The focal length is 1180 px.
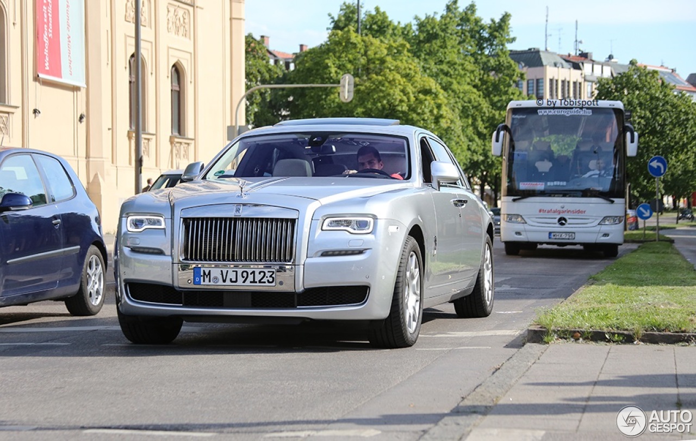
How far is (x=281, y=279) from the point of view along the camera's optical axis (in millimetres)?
8023

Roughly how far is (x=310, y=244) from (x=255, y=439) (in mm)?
2984

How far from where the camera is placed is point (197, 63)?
44.4m

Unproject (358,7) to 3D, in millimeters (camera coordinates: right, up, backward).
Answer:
(542, 11439, -63750)

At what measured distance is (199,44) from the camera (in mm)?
44625

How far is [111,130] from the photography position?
37.9 meters

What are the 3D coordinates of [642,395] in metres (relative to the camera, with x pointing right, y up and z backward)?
(1.52, -0.90, -6.10)

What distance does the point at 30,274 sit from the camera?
1030 cm

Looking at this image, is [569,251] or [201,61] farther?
[201,61]

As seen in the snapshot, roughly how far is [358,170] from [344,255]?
4.92 feet

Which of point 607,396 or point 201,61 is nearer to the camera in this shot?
point 607,396

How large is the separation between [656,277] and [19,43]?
856 inches

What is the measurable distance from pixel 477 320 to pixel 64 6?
87.8 feet

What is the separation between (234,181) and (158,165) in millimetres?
32839

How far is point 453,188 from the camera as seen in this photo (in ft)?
34.5

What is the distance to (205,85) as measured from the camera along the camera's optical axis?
45.5m

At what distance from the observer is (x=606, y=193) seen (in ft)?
81.7

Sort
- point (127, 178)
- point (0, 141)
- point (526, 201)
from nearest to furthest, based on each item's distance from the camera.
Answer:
point (526, 201) → point (0, 141) → point (127, 178)

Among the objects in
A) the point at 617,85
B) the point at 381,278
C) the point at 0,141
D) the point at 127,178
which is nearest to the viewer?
the point at 381,278

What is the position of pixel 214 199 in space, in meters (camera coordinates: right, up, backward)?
(-0.93, 0.15, -8.28)

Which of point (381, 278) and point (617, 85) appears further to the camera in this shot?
point (617, 85)

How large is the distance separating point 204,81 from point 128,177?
7685mm

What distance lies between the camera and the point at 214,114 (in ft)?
153
